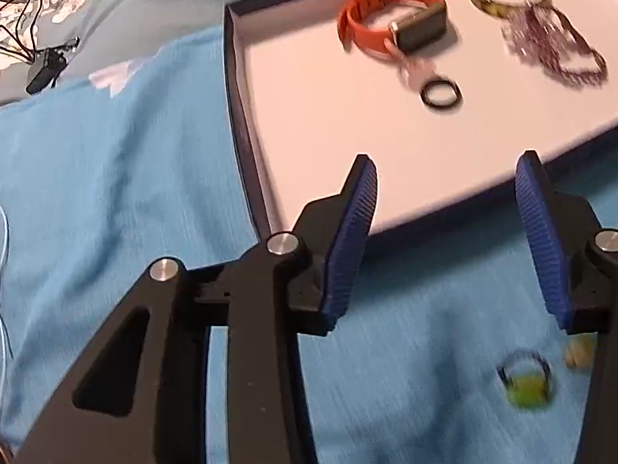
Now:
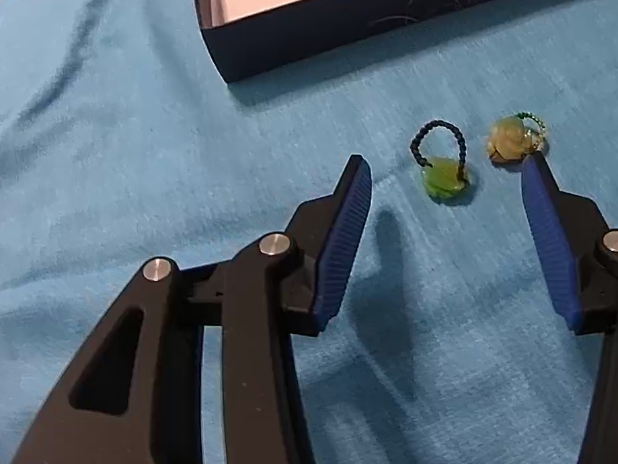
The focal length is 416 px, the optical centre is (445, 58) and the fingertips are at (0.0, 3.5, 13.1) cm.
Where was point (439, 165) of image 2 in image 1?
[523, 383]
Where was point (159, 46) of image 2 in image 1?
[204, 231]
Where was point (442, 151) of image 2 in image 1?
[526, 372]
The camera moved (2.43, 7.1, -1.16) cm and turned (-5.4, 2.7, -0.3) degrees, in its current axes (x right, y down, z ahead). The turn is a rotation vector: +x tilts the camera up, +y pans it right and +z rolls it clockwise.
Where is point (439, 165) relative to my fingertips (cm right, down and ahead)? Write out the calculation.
In image 1: (523, 383)
Lens distortion: too large to triangulate
Estimated depth ≈ 14.1 cm
Right of the camera = (x - centre x) · depth / focal length = (439 - 445) · 14.1 / 416 = -0.2 cm
Down from the camera = (y - centre y) · depth / focal length = (165 - 58) · 14.1 / 416 = 3.6 cm
Offset = (right, down, depth) - fingertips = (-0.2, 3.6, 14.1) - (0.0, 3.5, 13.1) = (-0.2, 0.1, 1.0) cm
Is that point where the fingertips would close? maybe
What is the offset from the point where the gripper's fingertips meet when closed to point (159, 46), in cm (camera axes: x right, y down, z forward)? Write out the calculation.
In image 1: (204, 231)
Lens distortion: too large to triangulate
Estimated depth ≈ 17.4 cm
Right of the camera ≈ -14.5 cm
Down from the camera ≈ -0.6 cm
Offset = (right, down, depth) - fingertips = (-14.5, -0.6, 17.4) - (0.0, 3.5, 13.1) = (-14.5, -4.1, 4.3) cm
Is that point where the fingertips would close? no
